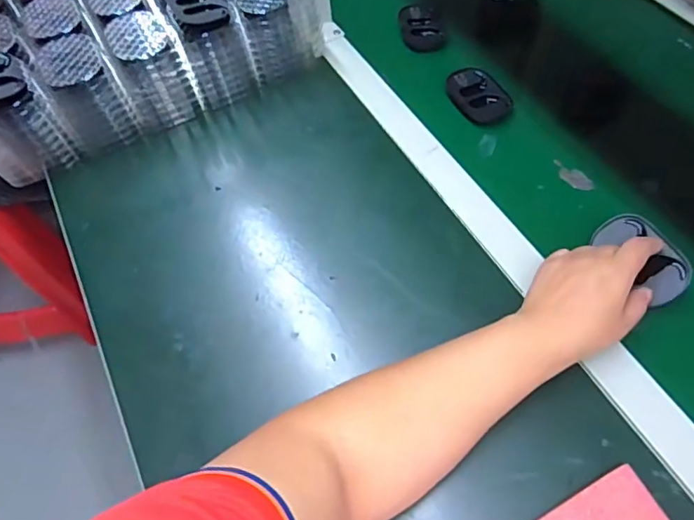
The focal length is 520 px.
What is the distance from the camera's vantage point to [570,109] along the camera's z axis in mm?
585

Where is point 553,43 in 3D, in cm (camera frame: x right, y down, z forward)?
(26.4, -27.6, 64.6)

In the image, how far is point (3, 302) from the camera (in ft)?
4.686

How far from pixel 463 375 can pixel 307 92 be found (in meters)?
0.413

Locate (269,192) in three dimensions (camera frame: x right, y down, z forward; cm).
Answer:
(-8.0, -7.1, 55.0)

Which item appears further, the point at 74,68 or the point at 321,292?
the point at 74,68

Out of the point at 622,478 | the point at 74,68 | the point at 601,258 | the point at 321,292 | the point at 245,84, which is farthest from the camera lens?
the point at 245,84

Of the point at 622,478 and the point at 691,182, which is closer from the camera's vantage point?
the point at 622,478

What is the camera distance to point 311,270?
49.7cm

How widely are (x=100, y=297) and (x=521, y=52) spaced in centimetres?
54.9

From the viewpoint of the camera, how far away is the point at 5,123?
0.538 meters

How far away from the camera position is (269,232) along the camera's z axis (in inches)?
20.53

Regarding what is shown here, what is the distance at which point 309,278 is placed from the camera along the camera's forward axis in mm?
493

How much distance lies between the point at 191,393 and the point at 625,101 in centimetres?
55.6

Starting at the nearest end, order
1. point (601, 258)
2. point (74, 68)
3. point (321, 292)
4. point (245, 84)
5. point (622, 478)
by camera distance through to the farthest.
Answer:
point (622, 478)
point (601, 258)
point (321, 292)
point (74, 68)
point (245, 84)

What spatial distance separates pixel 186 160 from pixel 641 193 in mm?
488

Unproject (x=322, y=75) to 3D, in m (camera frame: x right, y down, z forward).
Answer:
(-0.030, -0.227, 0.641)

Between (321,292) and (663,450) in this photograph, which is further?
(321,292)

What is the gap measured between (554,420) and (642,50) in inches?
20.51

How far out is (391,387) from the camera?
0.364 meters

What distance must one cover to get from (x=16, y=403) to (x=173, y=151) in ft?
3.303

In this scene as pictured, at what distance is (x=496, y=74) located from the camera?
615 millimetres

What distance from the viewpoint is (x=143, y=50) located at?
54.8cm
